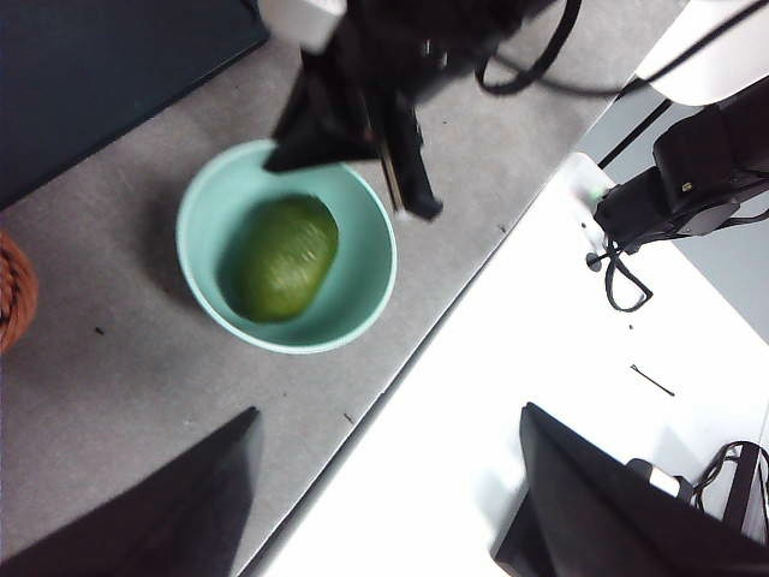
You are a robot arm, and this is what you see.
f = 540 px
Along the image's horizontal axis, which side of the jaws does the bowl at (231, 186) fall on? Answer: Left.
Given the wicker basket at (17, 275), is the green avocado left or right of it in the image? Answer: Right.
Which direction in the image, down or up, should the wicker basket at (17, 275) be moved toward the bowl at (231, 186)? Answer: Up.
